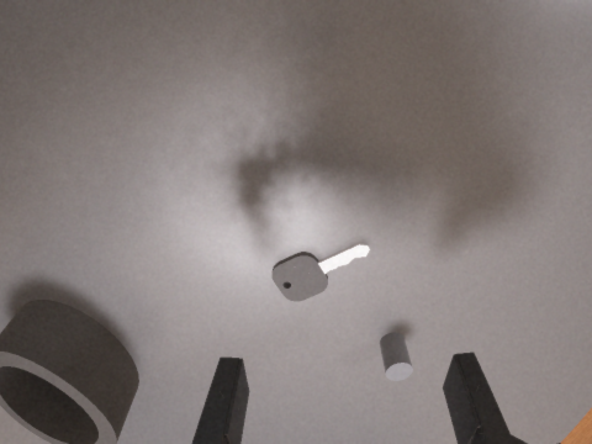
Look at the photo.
> Depth difference? the point at [64, 428] vs. the key at [311, 271]. Round it.
3 cm
> Range to the cap at [395, 357]? Round it.
18 cm
> How far is the cap at [395, 357] away from the point at [195, 337]? Round it.
11 cm
> What depth would a depth sensor at the camera report for the point at [36, 378]? Round it.
22 cm
